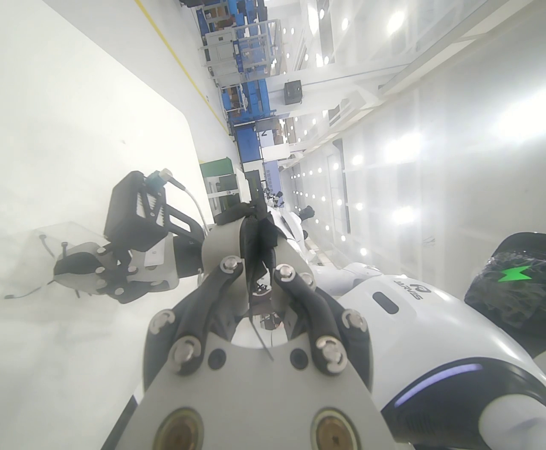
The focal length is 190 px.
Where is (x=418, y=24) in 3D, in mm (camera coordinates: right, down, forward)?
(2859, -3656, 3489)

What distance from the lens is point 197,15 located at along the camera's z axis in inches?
146.86

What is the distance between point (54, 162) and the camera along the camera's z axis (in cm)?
25.5

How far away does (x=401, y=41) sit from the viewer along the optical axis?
12.332ft

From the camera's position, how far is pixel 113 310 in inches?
11.85

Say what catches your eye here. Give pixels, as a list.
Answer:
- thin black strap (262, 339)

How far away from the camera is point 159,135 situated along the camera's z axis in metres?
0.543

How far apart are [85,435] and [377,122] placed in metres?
6.181

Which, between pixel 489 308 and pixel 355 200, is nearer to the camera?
pixel 489 308

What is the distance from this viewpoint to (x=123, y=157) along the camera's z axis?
0.385 m

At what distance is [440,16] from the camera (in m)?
3.209

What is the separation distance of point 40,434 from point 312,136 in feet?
23.138

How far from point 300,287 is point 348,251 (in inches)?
266.14

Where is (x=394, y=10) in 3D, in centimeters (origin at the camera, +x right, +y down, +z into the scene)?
(247.1, -397.7, 356.0)

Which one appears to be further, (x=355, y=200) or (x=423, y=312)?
(x=355, y=200)

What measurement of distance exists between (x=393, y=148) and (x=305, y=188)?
2.640 meters

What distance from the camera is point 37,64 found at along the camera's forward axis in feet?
0.840

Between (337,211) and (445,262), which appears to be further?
(337,211)
